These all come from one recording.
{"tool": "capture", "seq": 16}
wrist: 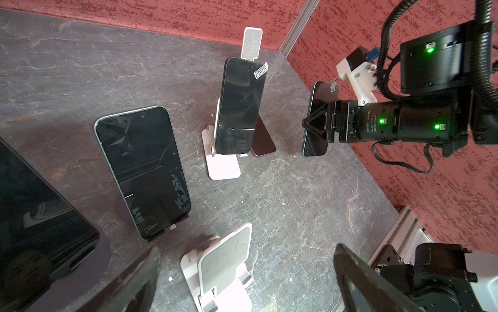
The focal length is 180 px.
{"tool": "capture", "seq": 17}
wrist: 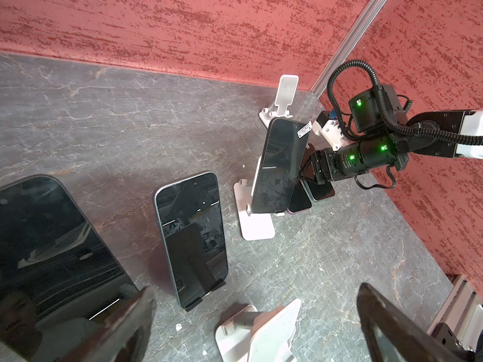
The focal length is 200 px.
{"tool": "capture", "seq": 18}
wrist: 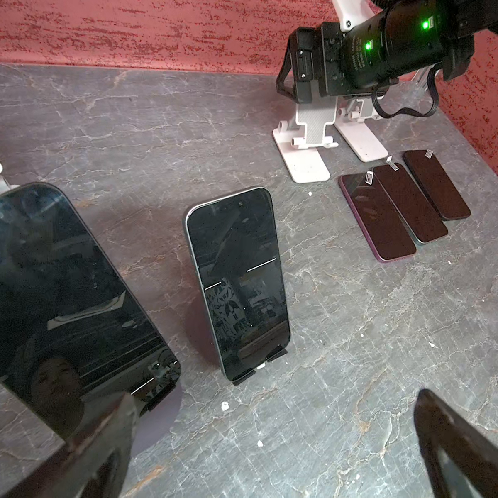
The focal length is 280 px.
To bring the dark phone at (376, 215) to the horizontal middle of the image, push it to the left.
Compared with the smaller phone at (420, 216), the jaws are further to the left in the image.
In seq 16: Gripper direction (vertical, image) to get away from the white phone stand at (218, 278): up.
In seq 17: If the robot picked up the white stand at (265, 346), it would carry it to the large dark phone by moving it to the left in the frame.
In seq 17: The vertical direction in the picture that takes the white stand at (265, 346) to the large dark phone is up.
